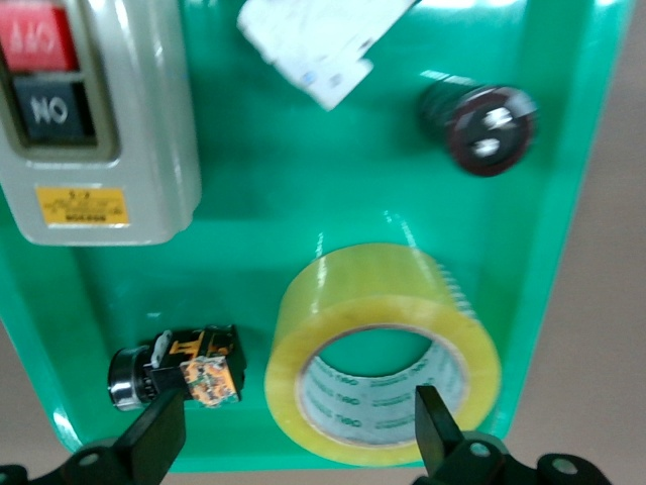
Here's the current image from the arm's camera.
[request] To get to the grey switch box seen at x=89, y=131, which way along the depth axis does the tape seen at x=383, y=355 move, closer to the camera or farther from it?
[reply] Closer
[request] Could you work out how the small black knob seen at x=490, y=127 must move to reach the orange label seen at x=212, y=382, in terms of the camera's left/right, up/down and forward/back? Report lengths in centimeters.
[reply] 11.2 centimeters to the left, then 10.9 centimeters down, then 8.0 centimeters forward
[request] State whether the fingertips appear to the right or left of the grey switch box seen at x=89, y=131 in the image.
[reply] Right
[request] For reaching the grey switch box seen at x=89, y=131, does the tape seen at x=383, y=355 go up or down in the picture?
[reply] Up
[request] On which side of the tape seen at x=383, y=355 do the gripper's jaws appear in the photo, left or right?
[reply] Left
